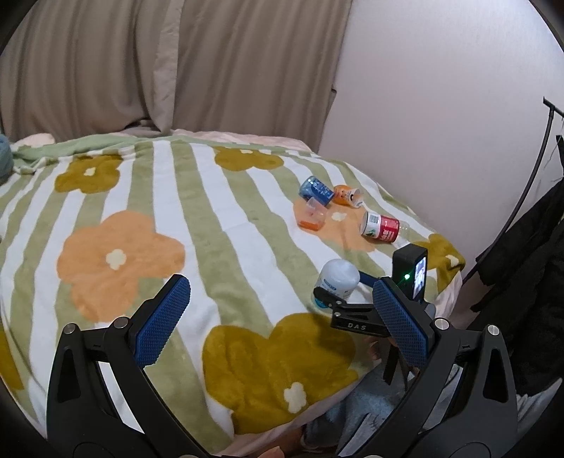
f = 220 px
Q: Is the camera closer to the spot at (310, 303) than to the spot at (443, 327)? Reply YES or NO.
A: NO
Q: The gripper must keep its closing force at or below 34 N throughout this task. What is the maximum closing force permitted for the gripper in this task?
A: The maximum permitted closing force is 34 N.
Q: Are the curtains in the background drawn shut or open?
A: The curtains are drawn shut.
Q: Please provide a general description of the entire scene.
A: The photo shows a room with a wide surface covered by a striped, floral-patterned cloth, on which several small colourful objects rest. Long curtains hang in the background beside a plain pale wall. Gripper fingers with blue pads extend into the view from the bottom, and a small black device is visible on the right.
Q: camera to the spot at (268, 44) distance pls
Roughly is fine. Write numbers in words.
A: ninety centimetres
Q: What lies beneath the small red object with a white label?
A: The striped floral cloth.
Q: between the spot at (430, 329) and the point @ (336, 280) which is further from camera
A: the point @ (336, 280)
